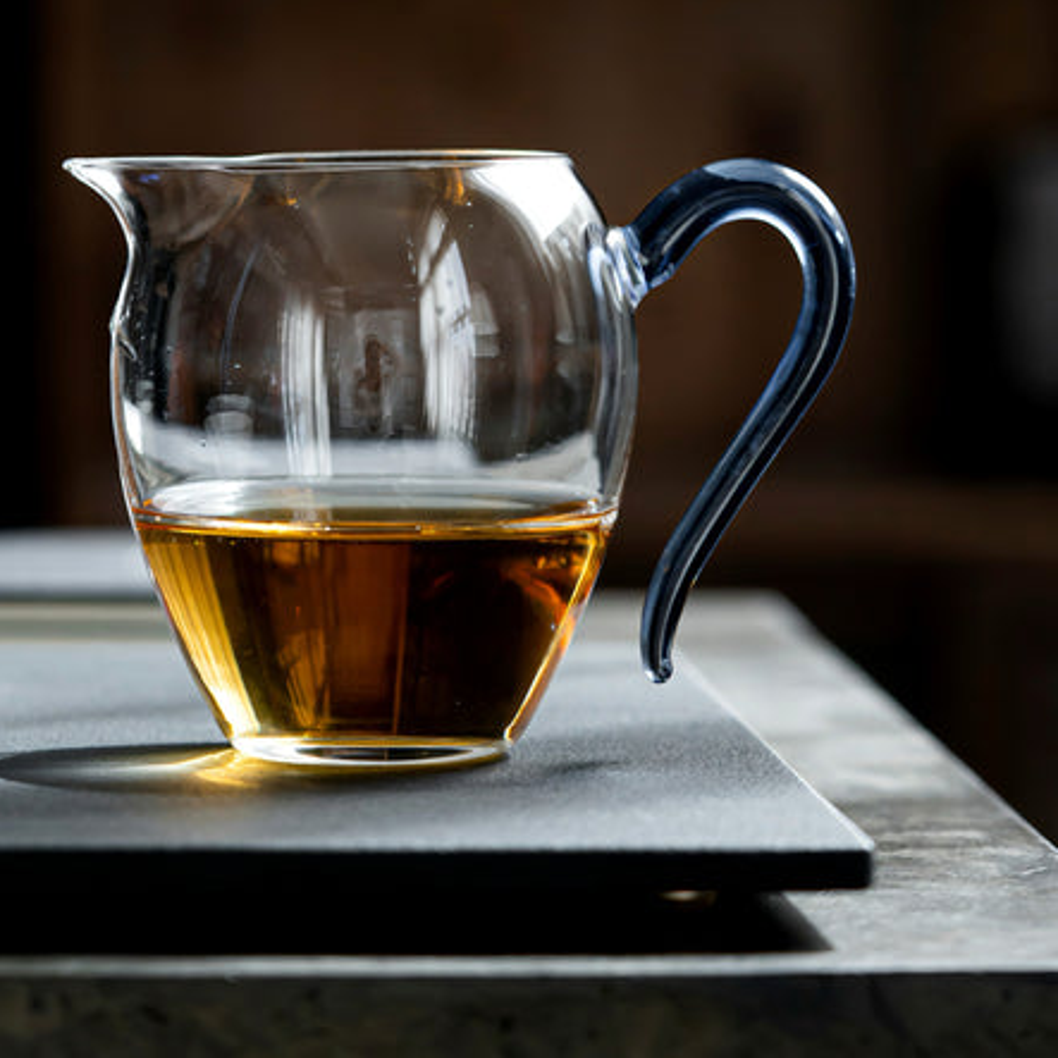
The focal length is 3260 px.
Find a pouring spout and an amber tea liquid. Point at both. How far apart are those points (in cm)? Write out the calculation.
Pouring spout: at (108, 187), depth ≈ 52.9 cm
Amber tea liquid: at (373, 614), depth ≈ 50.6 cm
Gap across the image ≈ 8.1 cm
Depth gap = 52.9 − 50.6 = 2.3 cm
Distance = √(gap across the image² + depth gap²) = √(8.1² + 2.3²) = 8.4 cm
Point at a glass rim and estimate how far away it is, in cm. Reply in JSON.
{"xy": [328, 158], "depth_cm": 51.5}
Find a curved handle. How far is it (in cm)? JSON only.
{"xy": [791, 371], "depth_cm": 51.9}
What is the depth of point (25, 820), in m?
0.47
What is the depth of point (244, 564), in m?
0.51
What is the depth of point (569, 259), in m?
0.52
